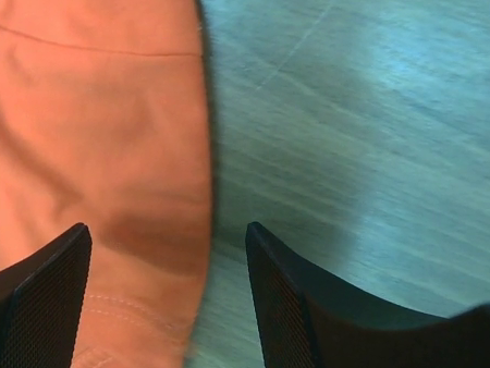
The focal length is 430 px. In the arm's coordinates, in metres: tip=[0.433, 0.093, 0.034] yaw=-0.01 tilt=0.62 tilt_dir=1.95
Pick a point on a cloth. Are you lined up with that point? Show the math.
Cloth: at (19, 98)
Going straight down, the gripper lands at: (175, 220)
Offset right in the image: about -0.059 m
Offset up in the image: about 0.044 m
Image right, in the arm's axes = (cos(yaw), sin(yaw)) = (cos(-0.01), sin(-0.01)) = (1.000, -0.010)
Image up, in the arm's axes = (-sin(yaw), cos(yaw)) = (0.010, 1.000)
Move = offset right * image right + offset up * image up = -0.059 * (1.000, -0.010) + 0.044 * (0.010, 1.000) = (-0.059, 0.045) m
Target = tip + move = (0.433, 0.093) + (-0.059, 0.045) = (0.374, 0.138) m
Length of the move = sqrt((-0.059)^2 + 0.045^2) = 0.074 m
Lined up (within 0.02 m)? 0.074 >= 0.02, so no
